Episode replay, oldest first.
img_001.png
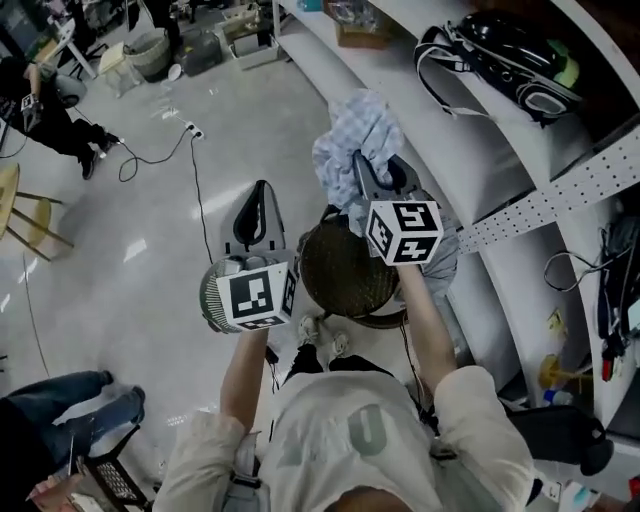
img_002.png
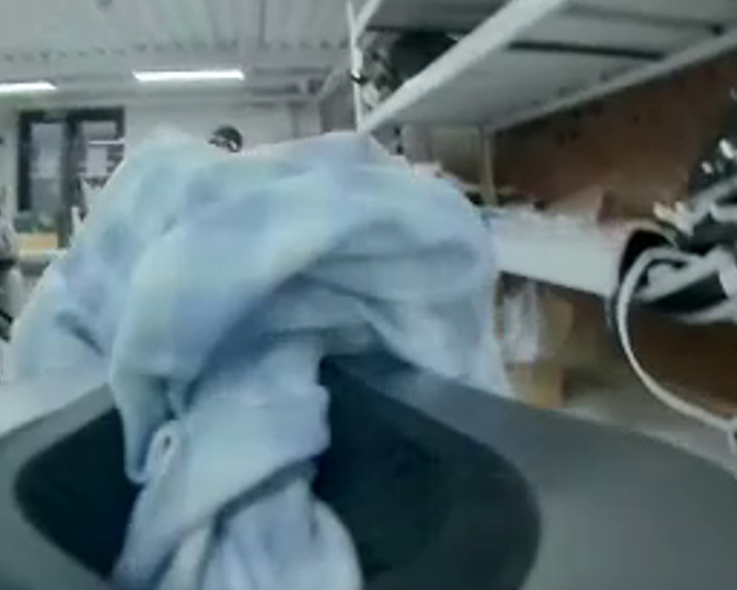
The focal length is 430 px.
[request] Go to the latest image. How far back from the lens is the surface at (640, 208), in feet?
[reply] 4.2 feet
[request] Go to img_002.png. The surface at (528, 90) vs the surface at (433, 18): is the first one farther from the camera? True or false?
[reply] False
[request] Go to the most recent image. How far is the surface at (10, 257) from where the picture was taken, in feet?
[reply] 4.9 feet
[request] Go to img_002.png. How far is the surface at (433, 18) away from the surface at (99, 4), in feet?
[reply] 10.0 feet
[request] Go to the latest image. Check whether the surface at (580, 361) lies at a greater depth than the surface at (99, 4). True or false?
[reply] False
